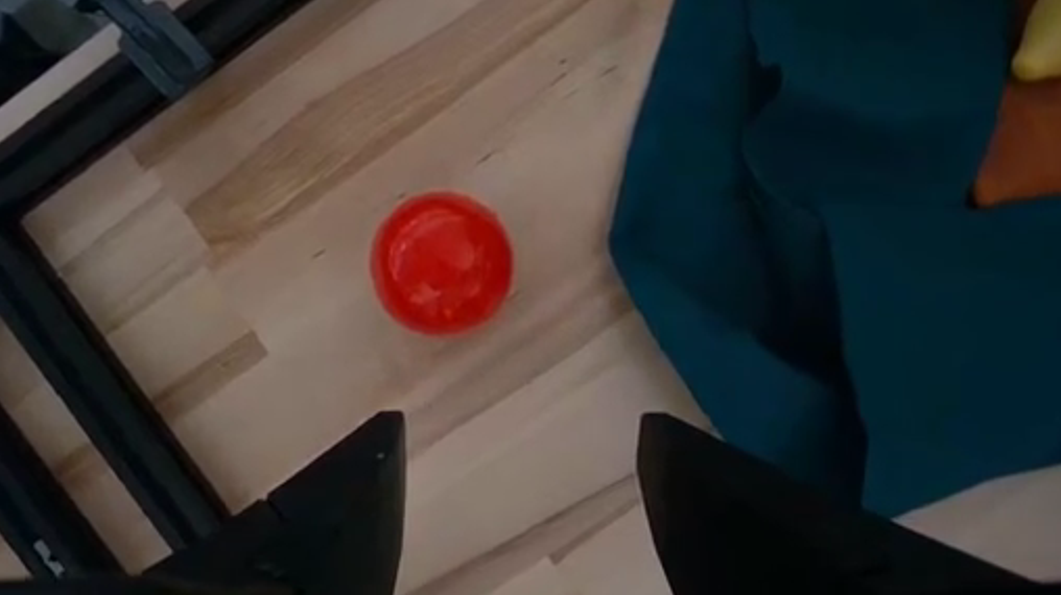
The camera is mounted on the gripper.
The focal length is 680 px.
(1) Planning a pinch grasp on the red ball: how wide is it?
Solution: 5.1 cm
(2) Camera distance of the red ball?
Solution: 24.7 cm
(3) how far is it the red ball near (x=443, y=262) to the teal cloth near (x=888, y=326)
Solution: 15.9 cm
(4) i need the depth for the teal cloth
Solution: 23.6 cm
